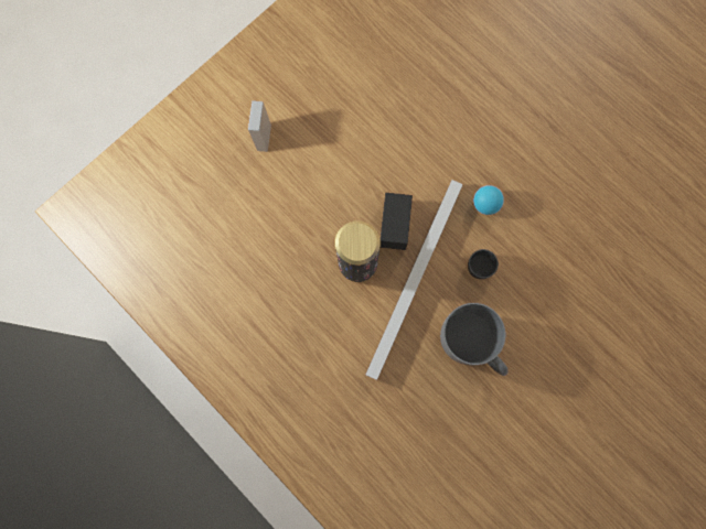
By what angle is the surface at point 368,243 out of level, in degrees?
Roughly 0 degrees
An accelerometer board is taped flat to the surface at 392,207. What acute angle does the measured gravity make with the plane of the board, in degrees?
Roughly 90 degrees
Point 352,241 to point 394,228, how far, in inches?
Roughly 4.5 inches
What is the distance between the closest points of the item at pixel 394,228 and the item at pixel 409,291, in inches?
Roughly 0.7 inches
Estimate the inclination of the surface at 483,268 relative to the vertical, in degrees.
Roughly 89 degrees
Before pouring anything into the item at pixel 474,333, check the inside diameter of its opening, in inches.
Roughly 2.9 inches
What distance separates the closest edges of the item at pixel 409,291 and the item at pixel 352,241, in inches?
Roughly 1.8 inches
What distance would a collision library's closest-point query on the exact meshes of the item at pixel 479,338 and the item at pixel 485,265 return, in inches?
Roughly 1.6 inches
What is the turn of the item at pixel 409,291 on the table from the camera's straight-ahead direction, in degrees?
Roughly 28 degrees
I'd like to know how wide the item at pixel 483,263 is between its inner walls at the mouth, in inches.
Roughly 1.4 inches
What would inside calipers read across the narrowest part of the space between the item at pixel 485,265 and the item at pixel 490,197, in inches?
Roughly 2.0 inches
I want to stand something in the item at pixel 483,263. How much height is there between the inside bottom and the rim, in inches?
Roughly 0.9 inches
